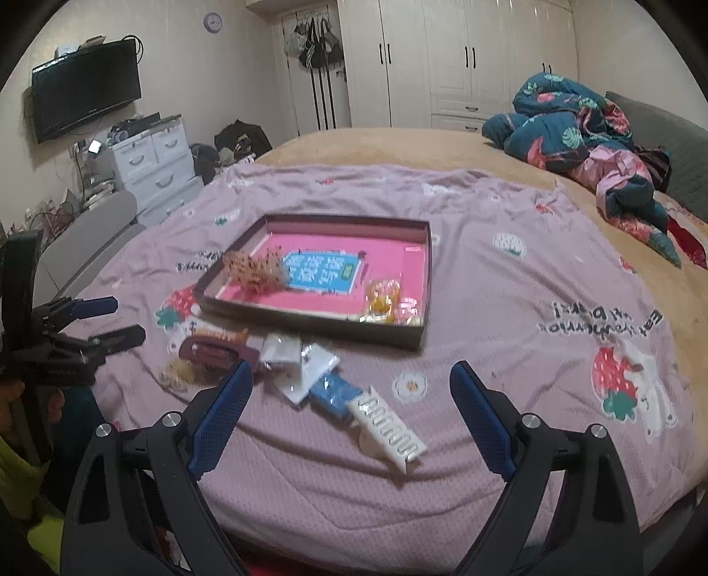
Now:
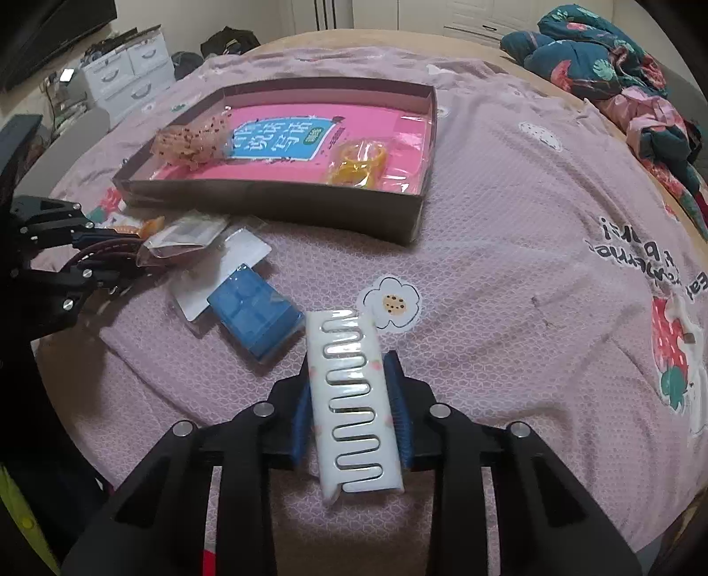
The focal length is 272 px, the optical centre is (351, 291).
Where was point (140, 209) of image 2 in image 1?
[214, 316]
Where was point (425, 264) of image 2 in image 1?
[427, 362]
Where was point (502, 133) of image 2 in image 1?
[479, 252]
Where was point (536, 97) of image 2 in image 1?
[511, 196]
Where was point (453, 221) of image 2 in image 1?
[444, 332]
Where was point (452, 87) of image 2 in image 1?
[443, 208]
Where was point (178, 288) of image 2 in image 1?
[279, 382]
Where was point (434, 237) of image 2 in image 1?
[432, 344]
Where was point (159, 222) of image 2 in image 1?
[245, 334]
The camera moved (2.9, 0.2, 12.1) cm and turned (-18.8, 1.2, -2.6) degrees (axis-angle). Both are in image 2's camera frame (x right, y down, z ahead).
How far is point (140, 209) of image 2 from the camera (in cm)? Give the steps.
Match in image 1: (214, 316)
Lens distortion: too large to triangulate
Depth ≈ 20.5 cm
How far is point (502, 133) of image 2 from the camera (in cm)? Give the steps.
Match in image 1: (479, 252)
Lens distortion: too large to triangulate
Depth ≈ 22.8 cm
